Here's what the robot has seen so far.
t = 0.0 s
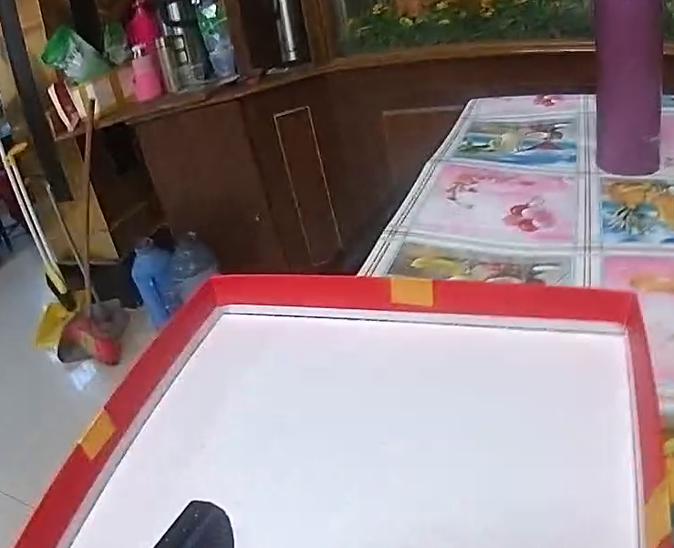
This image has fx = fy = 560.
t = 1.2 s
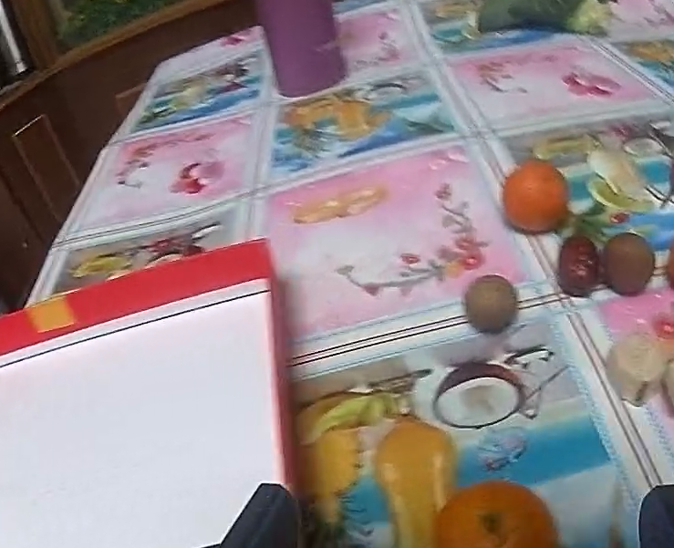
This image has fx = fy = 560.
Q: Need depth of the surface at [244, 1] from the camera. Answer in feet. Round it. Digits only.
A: 4
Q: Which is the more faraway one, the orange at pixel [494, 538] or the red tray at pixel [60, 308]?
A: red tray
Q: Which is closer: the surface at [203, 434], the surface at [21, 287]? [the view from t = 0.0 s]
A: surface at [203, 434]
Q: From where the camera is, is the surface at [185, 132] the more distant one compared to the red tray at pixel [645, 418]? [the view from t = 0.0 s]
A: Yes.
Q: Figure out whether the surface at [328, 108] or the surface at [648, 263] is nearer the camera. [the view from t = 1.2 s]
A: surface at [648, 263]
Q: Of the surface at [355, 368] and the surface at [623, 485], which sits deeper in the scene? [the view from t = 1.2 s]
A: surface at [355, 368]
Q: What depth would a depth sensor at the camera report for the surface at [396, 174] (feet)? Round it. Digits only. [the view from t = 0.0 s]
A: 5
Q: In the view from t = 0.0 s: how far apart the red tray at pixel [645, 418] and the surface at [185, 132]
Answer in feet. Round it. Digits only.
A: 5
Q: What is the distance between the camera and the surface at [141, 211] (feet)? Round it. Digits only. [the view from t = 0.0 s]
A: 7
